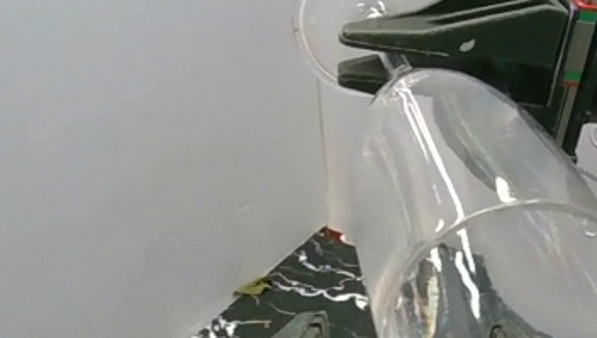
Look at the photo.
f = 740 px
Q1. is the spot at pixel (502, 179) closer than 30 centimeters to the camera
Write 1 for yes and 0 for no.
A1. 1

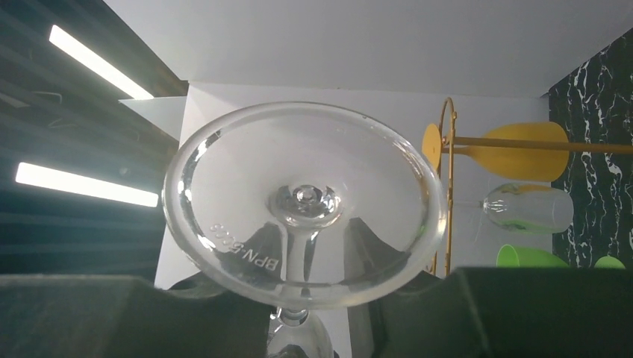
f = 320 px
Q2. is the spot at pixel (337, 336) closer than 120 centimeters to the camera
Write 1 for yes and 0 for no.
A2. 1

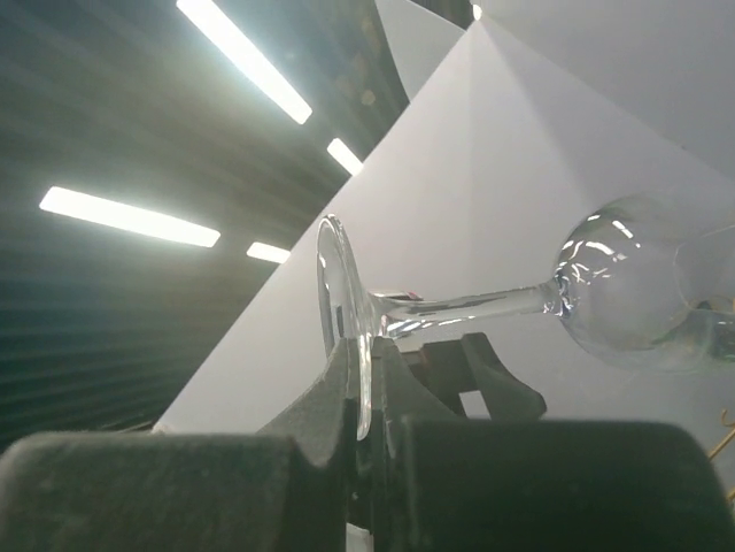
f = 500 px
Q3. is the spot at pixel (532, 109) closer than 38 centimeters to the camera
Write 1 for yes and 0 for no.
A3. 0

